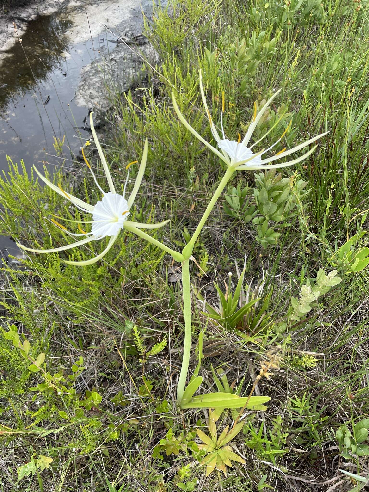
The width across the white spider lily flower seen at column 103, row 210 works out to 6.5 inches.
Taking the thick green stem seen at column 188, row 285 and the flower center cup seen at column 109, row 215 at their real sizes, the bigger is the thick green stem.
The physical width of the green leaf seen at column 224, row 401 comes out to 0.8 inches.
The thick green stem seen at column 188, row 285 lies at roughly 18.0 inches from the camera.
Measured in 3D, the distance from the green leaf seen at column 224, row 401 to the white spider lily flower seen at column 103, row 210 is 11.4 inches.
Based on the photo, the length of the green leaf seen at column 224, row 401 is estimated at 4.6 inches.
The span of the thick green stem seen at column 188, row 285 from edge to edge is 0.4 inches.
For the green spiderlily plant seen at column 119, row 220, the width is 14.0 inches.
